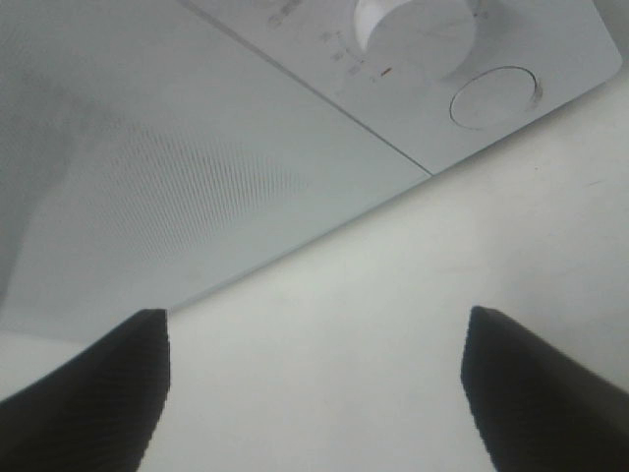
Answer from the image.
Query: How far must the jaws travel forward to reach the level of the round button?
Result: 97 mm.
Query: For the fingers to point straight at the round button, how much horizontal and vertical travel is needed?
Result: 72 mm to the right, 47 mm up.
